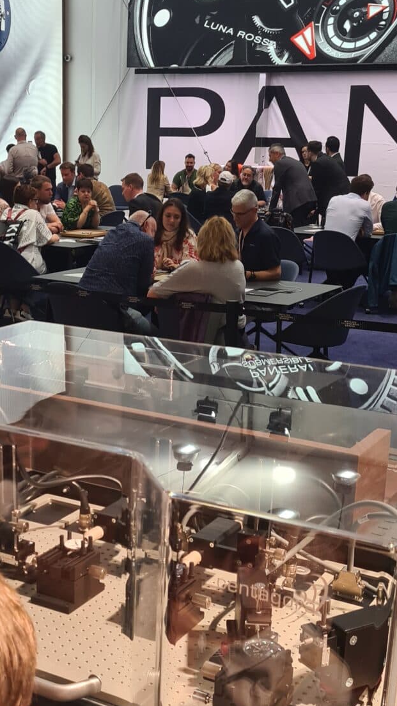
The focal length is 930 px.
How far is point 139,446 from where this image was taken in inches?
58.5

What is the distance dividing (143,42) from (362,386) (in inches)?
473

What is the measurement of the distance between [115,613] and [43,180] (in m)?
6.81

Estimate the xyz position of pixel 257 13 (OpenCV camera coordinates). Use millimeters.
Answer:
(703, -4146, 12234)

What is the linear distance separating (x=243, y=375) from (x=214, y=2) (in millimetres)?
11266

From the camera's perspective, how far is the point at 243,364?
221 cm

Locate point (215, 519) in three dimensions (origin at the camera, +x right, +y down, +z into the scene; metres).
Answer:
(0.02, 0.21, 1.17)

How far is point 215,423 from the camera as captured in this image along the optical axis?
1.71 metres

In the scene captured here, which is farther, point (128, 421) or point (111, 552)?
point (128, 421)

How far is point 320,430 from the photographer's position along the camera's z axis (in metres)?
1.70

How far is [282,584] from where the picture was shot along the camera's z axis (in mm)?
1195

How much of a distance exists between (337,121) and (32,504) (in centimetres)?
1146

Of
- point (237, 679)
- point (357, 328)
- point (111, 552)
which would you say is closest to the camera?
point (237, 679)

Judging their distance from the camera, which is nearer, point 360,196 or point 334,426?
point 334,426

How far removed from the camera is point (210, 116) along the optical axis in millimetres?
12991

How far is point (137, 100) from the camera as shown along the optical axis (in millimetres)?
13476

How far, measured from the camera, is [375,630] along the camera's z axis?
101 cm

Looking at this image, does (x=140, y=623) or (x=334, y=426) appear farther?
(x=334, y=426)

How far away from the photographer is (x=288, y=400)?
1913 millimetres

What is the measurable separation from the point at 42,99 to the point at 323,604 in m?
13.3

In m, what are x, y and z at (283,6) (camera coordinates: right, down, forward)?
(1.01, -4.18, 12.09)

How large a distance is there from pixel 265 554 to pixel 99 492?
0.36 metres

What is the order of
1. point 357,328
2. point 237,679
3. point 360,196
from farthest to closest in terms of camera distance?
point 360,196 → point 357,328 → point 237,679
